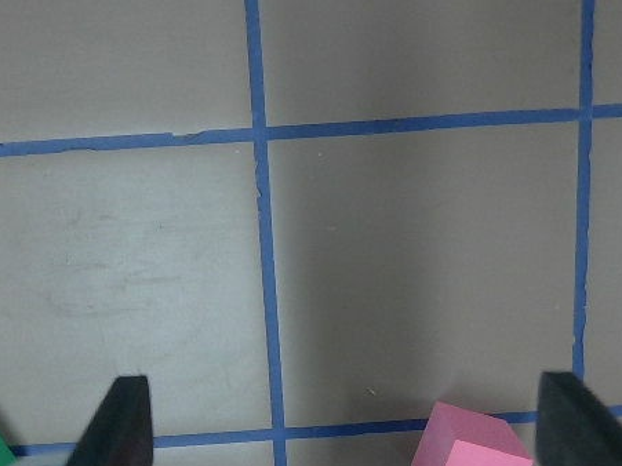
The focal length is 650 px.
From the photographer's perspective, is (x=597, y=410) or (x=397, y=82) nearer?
(x=597, y=410)

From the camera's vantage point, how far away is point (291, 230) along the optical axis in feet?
1.583

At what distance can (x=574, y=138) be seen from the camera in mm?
478

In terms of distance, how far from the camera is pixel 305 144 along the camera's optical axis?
18.54 inches

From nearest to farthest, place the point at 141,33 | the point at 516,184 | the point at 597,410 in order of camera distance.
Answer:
the point at 597,410, the point at 141,33, the point at 516,184

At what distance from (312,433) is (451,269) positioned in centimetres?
17.0

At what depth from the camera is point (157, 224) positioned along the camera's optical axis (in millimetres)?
477

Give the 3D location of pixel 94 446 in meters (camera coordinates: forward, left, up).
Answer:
(0.112, 0.038, -0.037)

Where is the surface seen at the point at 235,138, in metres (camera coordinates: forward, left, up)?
(0.468, 0.055, 0.069)

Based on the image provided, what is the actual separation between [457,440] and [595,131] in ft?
0.805

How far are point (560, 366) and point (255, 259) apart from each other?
0.832ft

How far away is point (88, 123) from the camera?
46.1 cm

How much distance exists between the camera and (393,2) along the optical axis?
17.90 inches

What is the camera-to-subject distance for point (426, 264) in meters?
0.492

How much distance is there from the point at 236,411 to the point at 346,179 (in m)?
0.202

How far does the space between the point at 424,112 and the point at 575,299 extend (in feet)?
0.616

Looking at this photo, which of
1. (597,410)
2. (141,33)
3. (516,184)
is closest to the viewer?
(597,410)

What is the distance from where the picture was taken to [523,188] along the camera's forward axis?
1.587 feet

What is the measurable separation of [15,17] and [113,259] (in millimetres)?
184

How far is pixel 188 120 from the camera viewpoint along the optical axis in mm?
464

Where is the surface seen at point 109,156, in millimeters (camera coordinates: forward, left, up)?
(466, 147, 56)

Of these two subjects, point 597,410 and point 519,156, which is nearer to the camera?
point 597,410

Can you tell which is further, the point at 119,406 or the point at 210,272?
the point at 210,272
